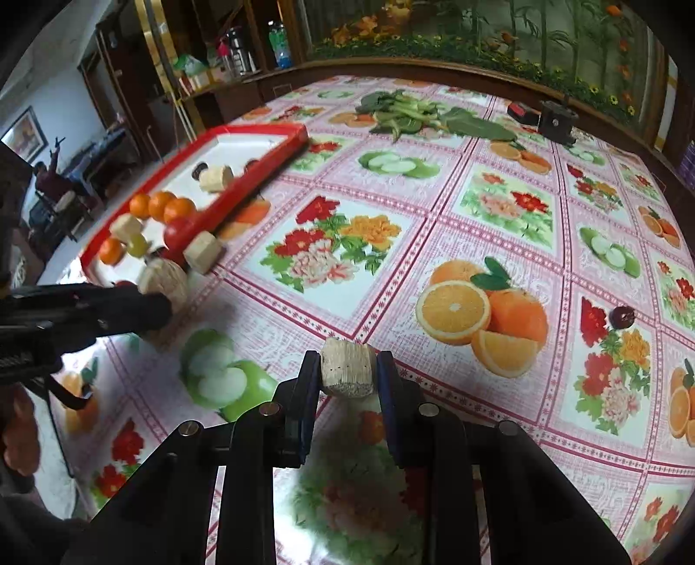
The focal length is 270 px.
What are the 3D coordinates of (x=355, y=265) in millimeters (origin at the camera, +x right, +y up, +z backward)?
(7, 17, -184)

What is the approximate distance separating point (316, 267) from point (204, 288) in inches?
3.66

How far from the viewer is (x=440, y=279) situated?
0.553 ft

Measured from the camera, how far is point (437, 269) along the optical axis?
0.173 metres

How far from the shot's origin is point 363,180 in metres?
0.240

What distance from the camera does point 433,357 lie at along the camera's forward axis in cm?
14.1

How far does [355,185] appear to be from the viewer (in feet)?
0.776

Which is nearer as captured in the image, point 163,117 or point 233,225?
point 233,225

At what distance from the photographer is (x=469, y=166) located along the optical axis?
238 mm

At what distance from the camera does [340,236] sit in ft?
0.661

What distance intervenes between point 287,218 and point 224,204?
0.208 feet

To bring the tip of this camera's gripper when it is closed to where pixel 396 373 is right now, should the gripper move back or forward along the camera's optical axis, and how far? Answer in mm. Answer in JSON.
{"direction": "back", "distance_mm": 30}

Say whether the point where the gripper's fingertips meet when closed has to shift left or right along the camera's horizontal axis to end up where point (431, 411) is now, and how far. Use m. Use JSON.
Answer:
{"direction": "right", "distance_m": 0.026}

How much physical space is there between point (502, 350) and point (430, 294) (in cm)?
5.8

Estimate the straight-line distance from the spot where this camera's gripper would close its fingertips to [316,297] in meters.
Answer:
0.057

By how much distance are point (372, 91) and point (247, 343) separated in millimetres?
519

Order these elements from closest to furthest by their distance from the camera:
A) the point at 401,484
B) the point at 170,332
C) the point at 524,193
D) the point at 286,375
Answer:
the point at 401,484
the point at 286,375
the point at 170,332
the point at 524,193

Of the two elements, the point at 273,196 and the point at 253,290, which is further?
the point at 273,196

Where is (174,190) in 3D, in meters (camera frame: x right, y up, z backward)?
(-0.238, 0.138, -0.298)

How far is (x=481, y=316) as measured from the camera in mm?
150

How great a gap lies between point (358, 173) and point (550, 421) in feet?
0.853

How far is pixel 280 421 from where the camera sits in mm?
74

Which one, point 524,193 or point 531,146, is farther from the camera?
point 531,146

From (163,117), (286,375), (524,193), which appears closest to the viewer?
(286,375)

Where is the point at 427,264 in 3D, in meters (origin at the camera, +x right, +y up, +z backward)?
(0.056, 0.018, -0.177)

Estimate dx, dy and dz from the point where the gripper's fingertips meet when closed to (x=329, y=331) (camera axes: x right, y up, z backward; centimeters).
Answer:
(-1.1, 1.2, -2.9)

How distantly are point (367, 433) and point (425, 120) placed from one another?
0.362 m
